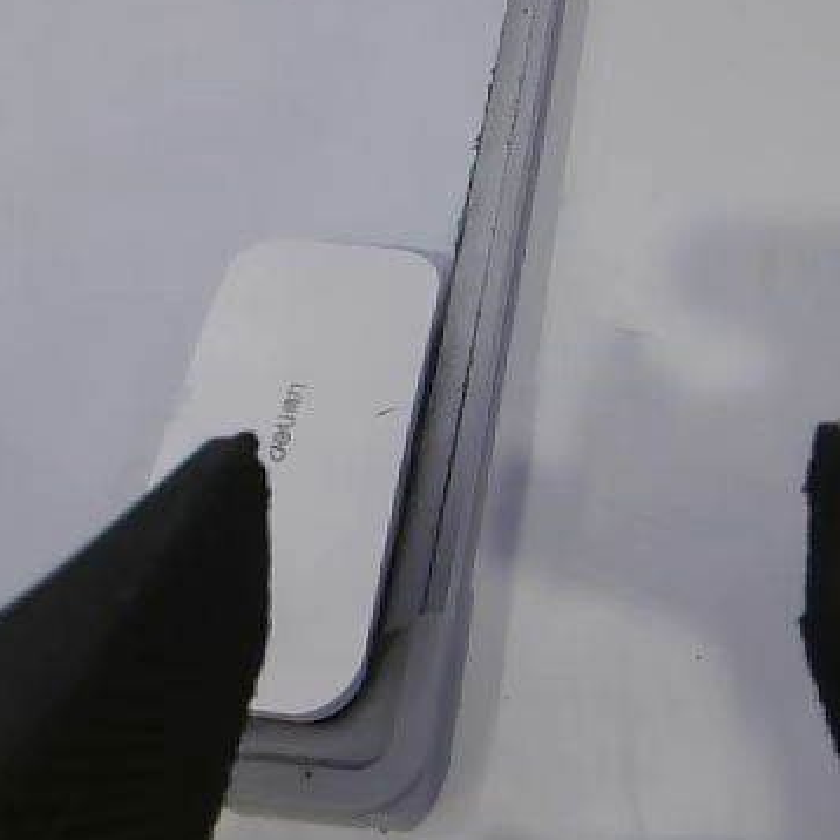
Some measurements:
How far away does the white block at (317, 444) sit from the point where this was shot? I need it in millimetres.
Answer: 292
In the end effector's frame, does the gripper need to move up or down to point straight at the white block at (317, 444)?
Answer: down
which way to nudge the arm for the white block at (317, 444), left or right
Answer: left
